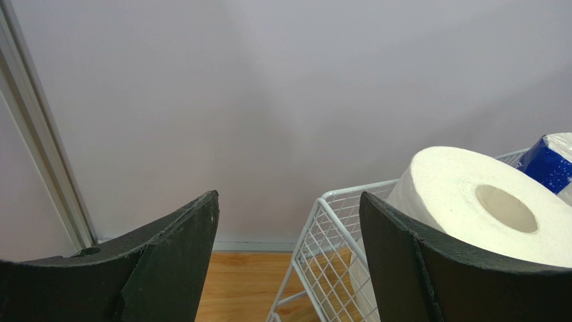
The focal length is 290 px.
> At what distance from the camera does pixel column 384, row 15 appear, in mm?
Depth: 383 millimetres.
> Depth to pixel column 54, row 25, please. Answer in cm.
33.6 centimetres or so.
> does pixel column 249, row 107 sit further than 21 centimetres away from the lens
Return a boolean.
True
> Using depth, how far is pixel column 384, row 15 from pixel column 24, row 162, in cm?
About 54.6 centimetres apart.
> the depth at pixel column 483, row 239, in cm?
The camera is 13.3 centimetres from pixel column 483, row 239.
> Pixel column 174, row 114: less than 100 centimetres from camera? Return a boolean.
True
